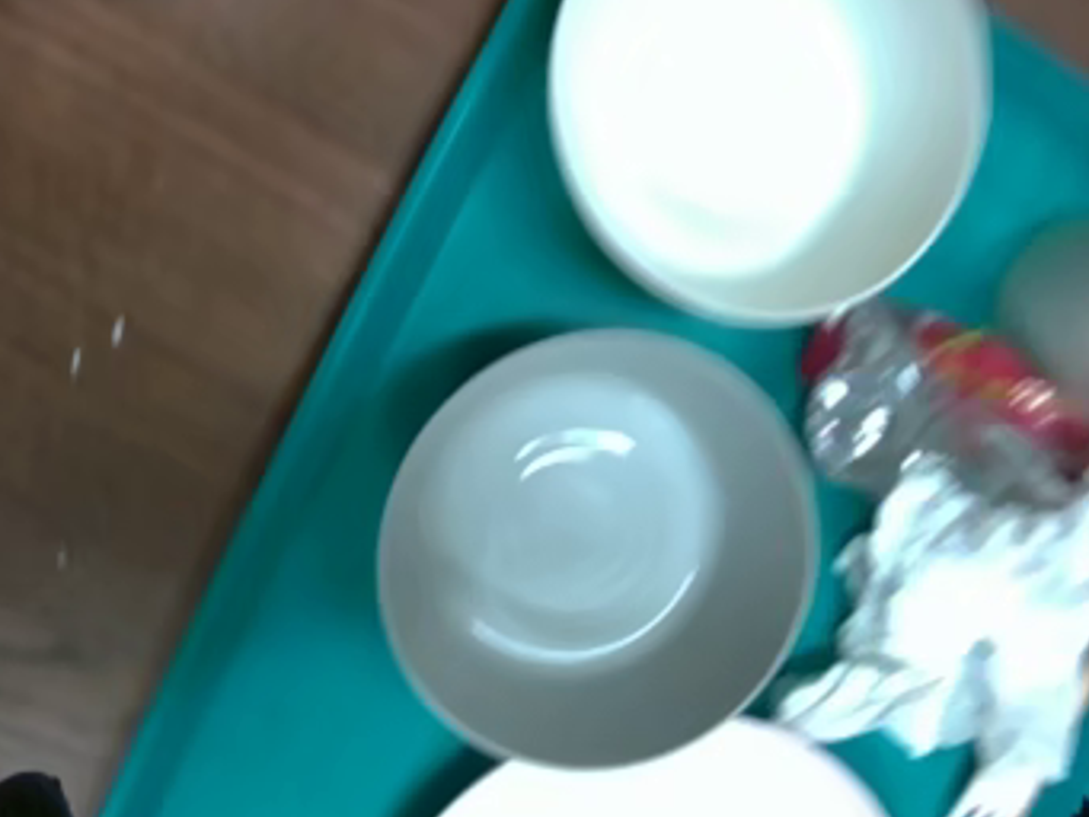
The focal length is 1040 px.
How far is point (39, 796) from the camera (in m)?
0.090
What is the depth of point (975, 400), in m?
0.280
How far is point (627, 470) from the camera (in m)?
0.319
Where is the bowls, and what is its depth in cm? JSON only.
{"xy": [598, 540], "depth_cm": 32.1}
